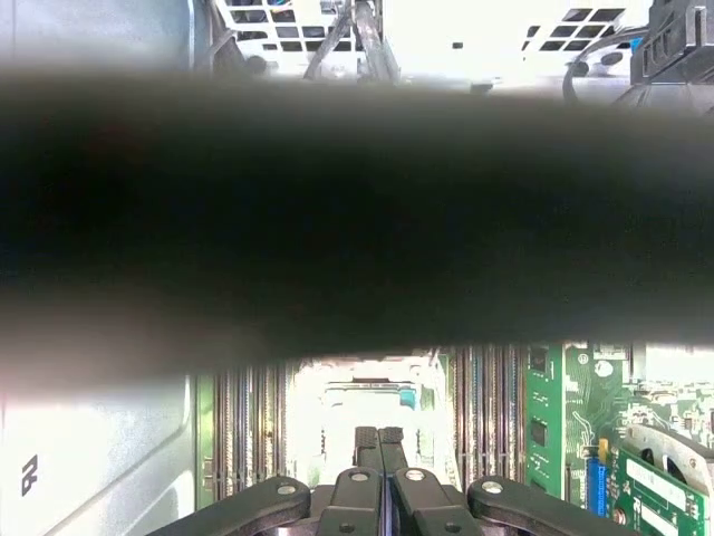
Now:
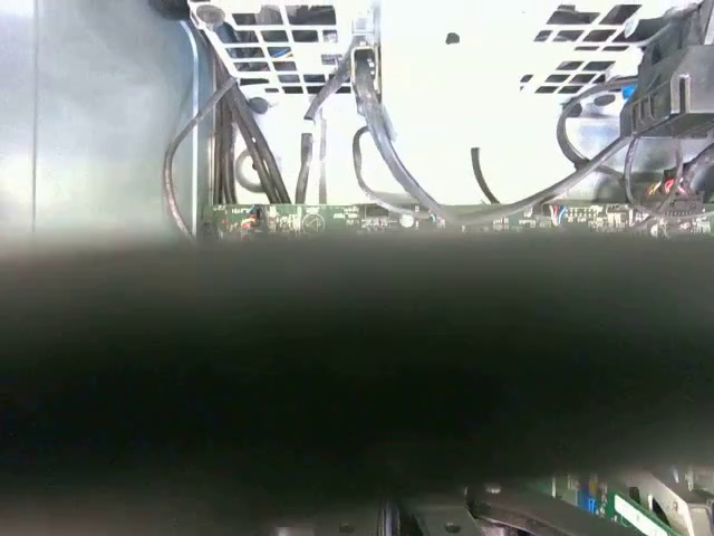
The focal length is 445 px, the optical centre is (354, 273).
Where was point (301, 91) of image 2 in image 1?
[300, 47]
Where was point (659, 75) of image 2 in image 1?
[672, 13]
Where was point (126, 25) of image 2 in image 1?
out of view
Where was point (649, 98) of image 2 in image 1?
[662, 36]
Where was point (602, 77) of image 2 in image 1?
[611, 30]
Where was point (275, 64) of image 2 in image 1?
[273, 14]
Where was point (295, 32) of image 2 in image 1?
out of view
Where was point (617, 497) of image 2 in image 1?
[629, 461]
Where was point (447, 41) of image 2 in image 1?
out of view
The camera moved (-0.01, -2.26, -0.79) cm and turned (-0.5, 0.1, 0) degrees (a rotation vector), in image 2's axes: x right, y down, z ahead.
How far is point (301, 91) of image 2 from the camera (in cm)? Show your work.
Match in image 1: (300, 47)
Lens distortion: small
With the camera's turn undone = (300, 47) rotated by (0.5, -0.1, 0) degrees = (299, 42)
Parallax in y = 42 - 91 = -49 px
Pixels from centre = 42 - 273 = -231 px
Depth = (focal length * move down - pixels from centre * move ahead) / parallax = (445 * (-2.26) - (-231) * (-0.79)) / (-49) = (-1005.7 - 182.49) / (-49) = -1188.19 / (-49) = 24.2 cm
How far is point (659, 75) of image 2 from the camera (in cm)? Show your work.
Match in image 1: (672, 13)
Lens distortion: small
With the camera's turn undone = (672, 13) rotated by (0.5, -0.1, 0) degrees = (672, 8)
Parallax in y = 8 - 75 = -67 px
Pixels from centre = 8 - 273 = -265 px
Depth = (focal length * move down - pixels from centre * move ahead) / parallax = (445 * (-2.26) - (-265) * (-0.79)) / (-67) = (-1005.7 - 209.35) / (-67) = -1215.05 / (-67) = 18.1 cm
